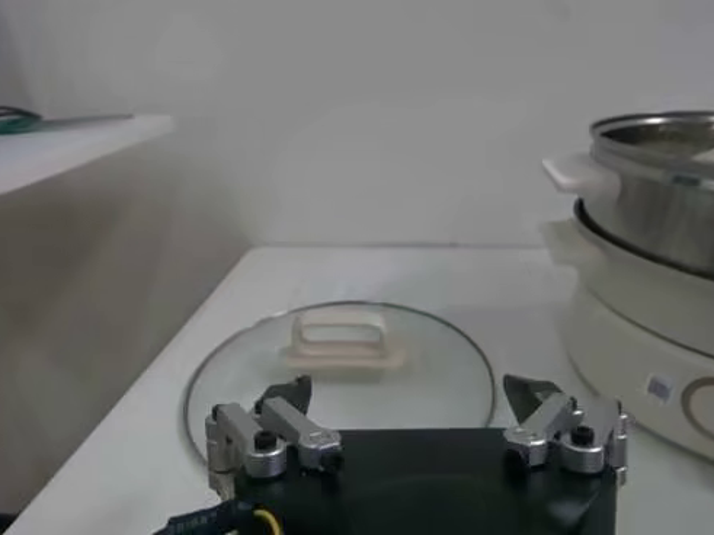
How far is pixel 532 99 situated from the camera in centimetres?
63.4

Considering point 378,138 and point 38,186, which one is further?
point 38,186

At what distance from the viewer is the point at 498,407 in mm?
404

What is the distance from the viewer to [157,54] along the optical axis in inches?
26.65

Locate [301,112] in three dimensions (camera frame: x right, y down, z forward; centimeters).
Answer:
(-7.7, -21.9, 68.4)

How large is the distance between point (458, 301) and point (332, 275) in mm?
183

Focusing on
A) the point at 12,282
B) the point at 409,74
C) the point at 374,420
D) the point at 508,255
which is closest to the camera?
the point at 374,420

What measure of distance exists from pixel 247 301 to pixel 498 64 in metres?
0.449

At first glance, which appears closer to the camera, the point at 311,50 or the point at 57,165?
the point at 57,165

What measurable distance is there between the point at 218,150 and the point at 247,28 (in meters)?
0.174

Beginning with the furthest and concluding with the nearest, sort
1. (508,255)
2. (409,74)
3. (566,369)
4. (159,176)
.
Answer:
(159,176)
(508,255)
(409,74)
(566,369)

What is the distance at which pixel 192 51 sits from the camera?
669 mm

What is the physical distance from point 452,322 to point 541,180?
0.283m

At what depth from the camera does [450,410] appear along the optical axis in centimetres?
40.7

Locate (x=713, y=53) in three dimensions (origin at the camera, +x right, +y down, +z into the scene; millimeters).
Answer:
(456, -274, 583)

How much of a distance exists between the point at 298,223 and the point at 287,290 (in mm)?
159

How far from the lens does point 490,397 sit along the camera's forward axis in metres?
0.416

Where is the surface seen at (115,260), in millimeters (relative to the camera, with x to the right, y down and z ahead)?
(-405, -11, 824)

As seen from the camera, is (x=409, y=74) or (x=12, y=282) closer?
(x=409, y=74)

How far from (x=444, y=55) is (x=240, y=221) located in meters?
0.390

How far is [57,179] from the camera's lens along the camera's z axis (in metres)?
0.775

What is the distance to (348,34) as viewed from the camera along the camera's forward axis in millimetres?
633

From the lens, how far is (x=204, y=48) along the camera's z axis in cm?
66.6
